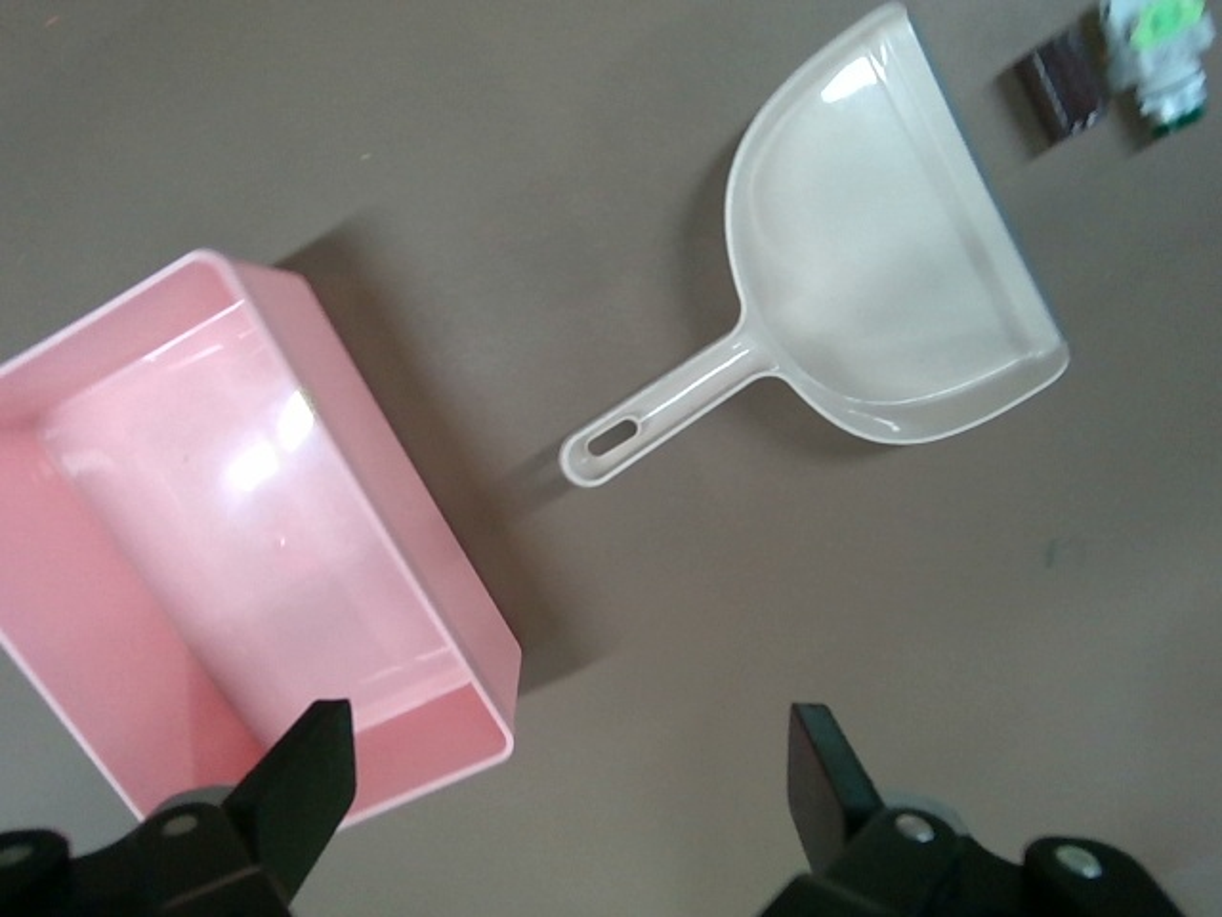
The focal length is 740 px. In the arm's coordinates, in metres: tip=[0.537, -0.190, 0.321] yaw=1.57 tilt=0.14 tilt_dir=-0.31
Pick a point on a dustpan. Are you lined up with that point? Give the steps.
Dustpan: at (888, 268)
Going straight down, the gripper lands at: (620, 459)
Offset right in the image ≈ 0.163 m
Offset up in the image ≈ 0.111 m
Image right, in the arm's axes = (cos(yaw), sin(yaw)) = (cos(1.57), sin(1.57)) = (0.001, 1.000)
Image up, in the arm's axes = (-sin(yaw), cos(yaw)) = (-1.000, 0.001)
Move = offset right × image right + offset up × image up = 0.163 × (0.001, 1.000) + 0.111 × (-1.000, 0.001) = (-0.111, 0.163) m
Target = tip + move = (0.537, -0.190) + (-0.111, 0.163) = (0.426, -0.027) m
Length of the move = √((-0.111)² + 0.163²) = 0.197 m
Lined up (within 0.02 m)? 0.197 ≥ 0.02, so no
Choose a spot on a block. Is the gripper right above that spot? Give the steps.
Block: at (1056, 92)
Going straight down, the gripper lands at: (620, 459)
Offset right in the image ≈ 0.247 m
Offset up in the image ≈ 0.204 m
Image right, in the arm's axes = (cos(yaw), sin(yaw)) = (cos(1.57), sin(1.57)) = (0.001, 1.000)
Image up, in the arm's axes = (-sin(yaw), cos(yaw)) = (-1.000, 0.001)
Move = offset right × image right + offset up × image up = 0.247 × (0.001, 1.000) + 0.204 × (-1.000, 0.001) = (-0.204, 0.247) m
Target = tip + move = (0.537, -0.190) + (-0.204, 0.247) = (0.333, 0.057) m
Length of the move = √((-0.204)² + 0.247²) = 0.320 m
Lined up (within 0.02 m)? 0.320 ≥ 0.02, so no
